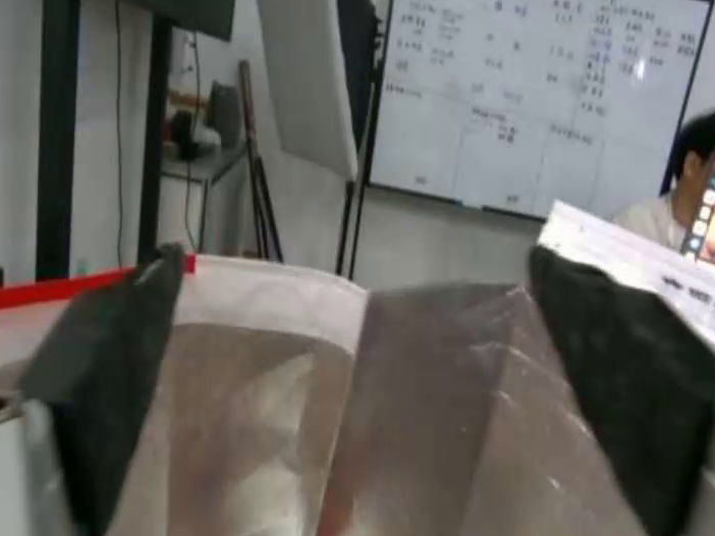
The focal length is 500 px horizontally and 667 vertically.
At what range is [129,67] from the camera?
45.82 inches

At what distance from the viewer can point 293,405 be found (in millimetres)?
294

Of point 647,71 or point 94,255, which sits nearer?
point 94,255

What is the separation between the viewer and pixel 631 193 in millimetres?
2826

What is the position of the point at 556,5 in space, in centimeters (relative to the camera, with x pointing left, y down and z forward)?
(-100.0, -99.3, 257.6)

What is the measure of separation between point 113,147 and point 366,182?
161.1 cm

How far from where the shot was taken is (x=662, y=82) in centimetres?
271.0

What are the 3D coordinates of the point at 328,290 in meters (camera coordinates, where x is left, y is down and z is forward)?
(0.017, 0.010, 0.279)

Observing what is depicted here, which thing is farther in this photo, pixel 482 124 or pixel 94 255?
pixel 482 124

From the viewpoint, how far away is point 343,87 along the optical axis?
1.548 meters

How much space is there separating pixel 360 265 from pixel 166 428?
8.817 ft

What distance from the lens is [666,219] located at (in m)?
1.747

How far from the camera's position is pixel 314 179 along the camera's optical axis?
2838 millimetres

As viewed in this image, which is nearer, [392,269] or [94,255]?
[94,255]

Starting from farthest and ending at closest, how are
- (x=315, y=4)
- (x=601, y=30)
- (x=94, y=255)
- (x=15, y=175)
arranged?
(x=601, y=30) > (x=315, y=4) > (x=94, y=255) > (x=15, y=175)

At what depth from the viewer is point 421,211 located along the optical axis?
2.924 metres

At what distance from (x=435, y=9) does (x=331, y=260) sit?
1.167m

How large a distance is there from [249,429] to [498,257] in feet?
9.472

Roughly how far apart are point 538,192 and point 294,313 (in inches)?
106.88

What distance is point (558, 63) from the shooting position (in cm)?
264.2

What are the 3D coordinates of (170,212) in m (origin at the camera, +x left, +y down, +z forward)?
(0.695, -0.154, 1.795)

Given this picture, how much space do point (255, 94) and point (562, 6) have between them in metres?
1.625

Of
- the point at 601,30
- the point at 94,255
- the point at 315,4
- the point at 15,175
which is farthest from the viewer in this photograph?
the point at 601,30
